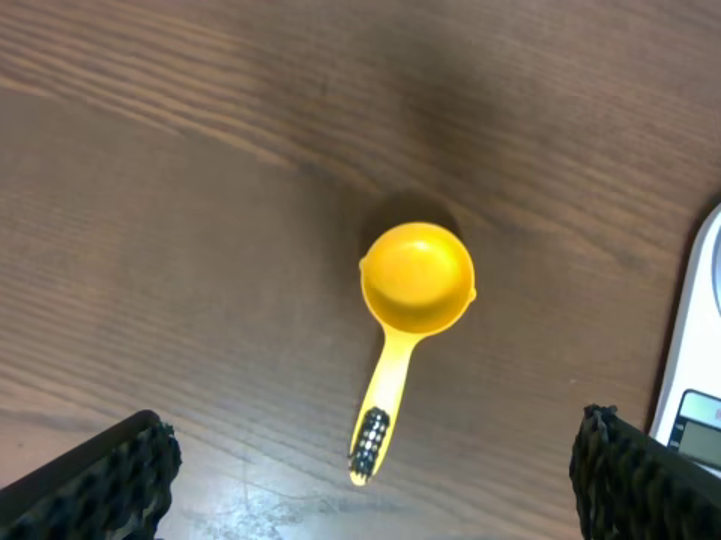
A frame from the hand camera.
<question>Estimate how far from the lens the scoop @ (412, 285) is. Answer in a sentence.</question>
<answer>That's 30.5 cm.</answer>
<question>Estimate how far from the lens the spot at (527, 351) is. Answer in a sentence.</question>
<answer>That's 30.5 cm.</answer>
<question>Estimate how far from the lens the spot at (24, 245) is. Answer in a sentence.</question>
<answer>That's 30.6 cm.</answer>
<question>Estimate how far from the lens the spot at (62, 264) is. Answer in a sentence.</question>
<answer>That's 30.5 cm.</answer>
